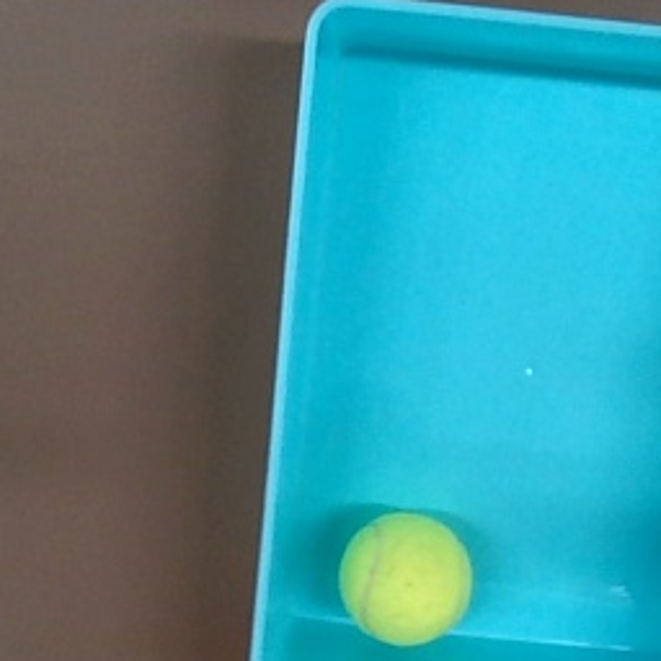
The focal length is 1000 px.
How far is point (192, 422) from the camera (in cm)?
52.0
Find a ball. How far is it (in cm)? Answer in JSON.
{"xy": [404, 571], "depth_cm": 48.1}
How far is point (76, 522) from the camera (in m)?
0.539
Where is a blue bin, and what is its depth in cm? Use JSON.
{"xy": [600, 251], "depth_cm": 48.5}
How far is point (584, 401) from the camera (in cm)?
50.8
